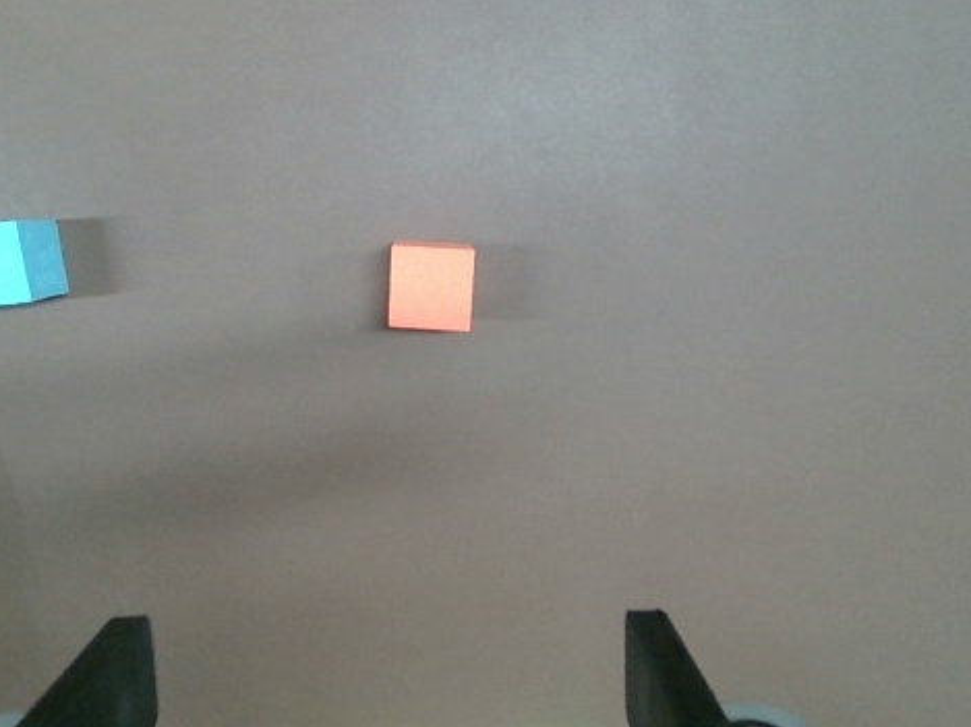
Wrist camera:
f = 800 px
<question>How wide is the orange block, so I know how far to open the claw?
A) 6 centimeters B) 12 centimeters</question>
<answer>A</answer>
